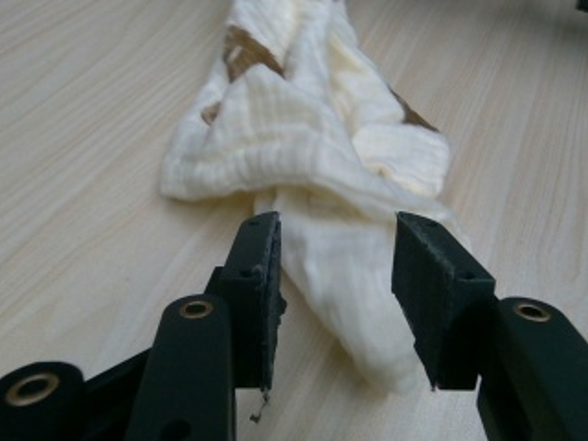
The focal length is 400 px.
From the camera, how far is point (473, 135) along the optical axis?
227 mm

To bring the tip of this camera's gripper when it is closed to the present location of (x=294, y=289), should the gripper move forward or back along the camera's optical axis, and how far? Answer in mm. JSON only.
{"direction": "forward", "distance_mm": 57}

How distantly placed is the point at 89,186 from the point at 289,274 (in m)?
0.107

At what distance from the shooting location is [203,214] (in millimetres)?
188

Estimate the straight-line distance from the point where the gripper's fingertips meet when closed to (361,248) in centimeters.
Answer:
4.9

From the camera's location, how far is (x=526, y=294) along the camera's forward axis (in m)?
0.173

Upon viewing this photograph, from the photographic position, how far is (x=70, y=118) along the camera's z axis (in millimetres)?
217

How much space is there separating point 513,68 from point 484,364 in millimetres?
259

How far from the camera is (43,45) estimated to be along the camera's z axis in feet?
0.825

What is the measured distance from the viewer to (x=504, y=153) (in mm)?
221

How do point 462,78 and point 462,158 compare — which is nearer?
point 462,158

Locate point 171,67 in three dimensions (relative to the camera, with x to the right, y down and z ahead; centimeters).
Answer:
(-7.5, -9.4, 24.6)

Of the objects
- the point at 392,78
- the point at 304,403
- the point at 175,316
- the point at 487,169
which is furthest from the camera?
the point at 392,78

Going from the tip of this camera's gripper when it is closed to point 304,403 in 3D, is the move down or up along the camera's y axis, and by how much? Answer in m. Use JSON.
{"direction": "down", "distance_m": 0.059}

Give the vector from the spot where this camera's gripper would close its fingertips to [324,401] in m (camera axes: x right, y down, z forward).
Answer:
(-0.001, 0.059, 0.033)

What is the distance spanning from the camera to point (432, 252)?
0.272ft

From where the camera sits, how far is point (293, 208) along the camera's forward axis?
0.557ft

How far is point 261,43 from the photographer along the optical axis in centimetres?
21.5

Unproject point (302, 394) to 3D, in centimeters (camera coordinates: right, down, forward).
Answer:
(0.3, 6.4, 14.7)

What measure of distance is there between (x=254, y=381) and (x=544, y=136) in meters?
0.232

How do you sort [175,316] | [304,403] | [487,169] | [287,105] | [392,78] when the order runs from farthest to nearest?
[392,78]
[487,169]
[287,105]
[304,403]
[175,316]

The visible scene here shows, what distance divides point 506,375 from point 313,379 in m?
0.096

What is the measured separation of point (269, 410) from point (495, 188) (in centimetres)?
15.6

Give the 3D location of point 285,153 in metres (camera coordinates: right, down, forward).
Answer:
(-0.003, -0.028, 0.166)

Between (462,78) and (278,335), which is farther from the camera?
(462,78)

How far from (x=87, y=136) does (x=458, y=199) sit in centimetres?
19.5

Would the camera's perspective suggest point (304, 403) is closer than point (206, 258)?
Yes
